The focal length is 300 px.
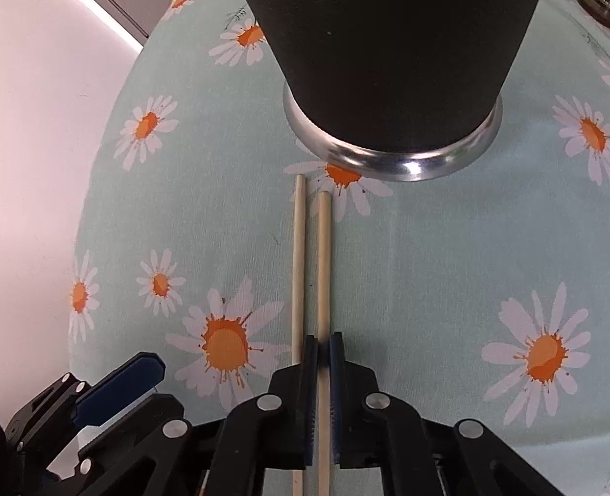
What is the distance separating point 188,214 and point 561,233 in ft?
0.639

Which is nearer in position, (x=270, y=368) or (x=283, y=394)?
(x=283, y=394)

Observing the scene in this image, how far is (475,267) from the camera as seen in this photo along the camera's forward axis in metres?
0.116

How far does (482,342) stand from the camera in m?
0.110

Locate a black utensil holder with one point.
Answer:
(393, 18)

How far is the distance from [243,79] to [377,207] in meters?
0.120

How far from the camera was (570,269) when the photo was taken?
4.02 inches

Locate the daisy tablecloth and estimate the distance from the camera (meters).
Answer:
(422, 264), 0.122 meters

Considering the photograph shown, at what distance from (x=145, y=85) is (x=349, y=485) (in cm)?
30.3

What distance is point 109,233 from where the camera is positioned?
174mm

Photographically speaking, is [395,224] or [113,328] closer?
[395,224]

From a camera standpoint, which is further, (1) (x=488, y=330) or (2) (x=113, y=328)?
(2) (x=113, y=328)

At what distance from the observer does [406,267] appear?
4.89 inches

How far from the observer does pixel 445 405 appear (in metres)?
0.109

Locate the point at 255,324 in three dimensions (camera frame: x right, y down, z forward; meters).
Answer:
(-0.023, 0.036, 0.137)

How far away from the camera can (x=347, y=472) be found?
11.3cm

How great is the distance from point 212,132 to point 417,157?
0.115 meters

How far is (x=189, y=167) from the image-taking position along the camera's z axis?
0.163 meters

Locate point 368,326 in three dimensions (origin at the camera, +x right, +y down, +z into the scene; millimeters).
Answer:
(27, 34, 124)
